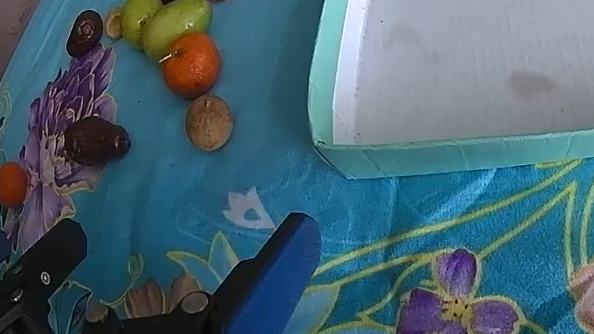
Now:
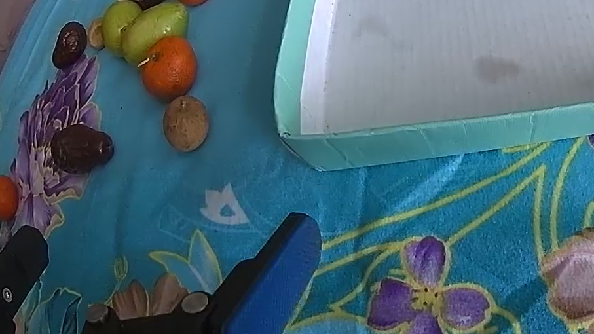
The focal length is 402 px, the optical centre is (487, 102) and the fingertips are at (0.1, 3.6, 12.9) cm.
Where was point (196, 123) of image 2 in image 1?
[221, 123]
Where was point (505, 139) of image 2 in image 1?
[540, 155]
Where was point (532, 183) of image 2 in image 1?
[563, 199]
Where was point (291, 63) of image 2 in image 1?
[324, 70]
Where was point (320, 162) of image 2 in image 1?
[350, 170]
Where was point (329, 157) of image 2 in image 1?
[361, 166]
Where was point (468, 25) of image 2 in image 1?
[502, 40]
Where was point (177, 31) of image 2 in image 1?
[200, 27]
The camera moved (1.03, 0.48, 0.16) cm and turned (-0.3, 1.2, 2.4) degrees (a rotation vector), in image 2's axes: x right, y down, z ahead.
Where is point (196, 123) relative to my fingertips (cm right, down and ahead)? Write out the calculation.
In image 1: (221, 123)
Lens distortion: too large to triangulate
Estimated depth: about 15.1 cm
Right of the camera: about -13.5 cm
Down from the camera: about 1.0 cm
From the fingertips = (right, down, depth) - fingertips = (-13.5, 1.0, 15.1) - (0.1, 3.6, 12.9) = (-13.6, -2.6, 2.2) cm
Would the fingertips close on that exact spot? no
